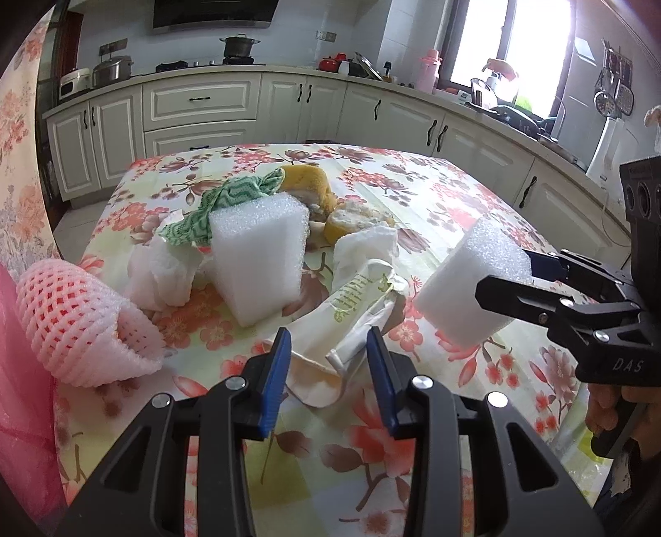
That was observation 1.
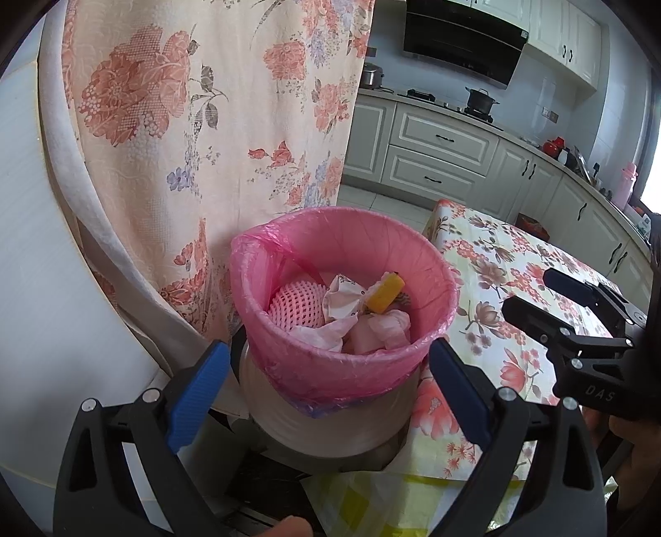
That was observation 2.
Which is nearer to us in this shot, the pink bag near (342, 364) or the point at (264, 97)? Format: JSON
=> {"estimate": "pink bag near (342, 364)"}
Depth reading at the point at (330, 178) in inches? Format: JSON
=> {"estimate_in": 25.8}
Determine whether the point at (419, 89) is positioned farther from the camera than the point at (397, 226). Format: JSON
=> {"estimate": true}
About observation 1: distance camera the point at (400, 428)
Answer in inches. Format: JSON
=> {"estimate_in": 2.5}
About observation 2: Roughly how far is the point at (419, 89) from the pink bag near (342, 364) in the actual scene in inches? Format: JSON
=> {"estimate_in": 89.7}
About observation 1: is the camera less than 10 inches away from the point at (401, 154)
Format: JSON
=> {"estimate": false}
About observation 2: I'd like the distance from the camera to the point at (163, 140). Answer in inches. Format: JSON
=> {"estimate_in": 5.7}
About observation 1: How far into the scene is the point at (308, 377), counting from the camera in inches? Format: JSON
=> {"estimate_in": 6.0}
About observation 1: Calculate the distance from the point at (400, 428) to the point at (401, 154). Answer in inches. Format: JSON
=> {"estimate_in": 25.1}
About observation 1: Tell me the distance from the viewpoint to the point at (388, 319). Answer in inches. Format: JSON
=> {"estimate_in": 6.0}
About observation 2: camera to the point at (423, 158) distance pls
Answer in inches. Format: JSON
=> {"estimate_in": 63.1}
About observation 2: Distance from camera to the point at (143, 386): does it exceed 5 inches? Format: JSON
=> {"estimate": true}
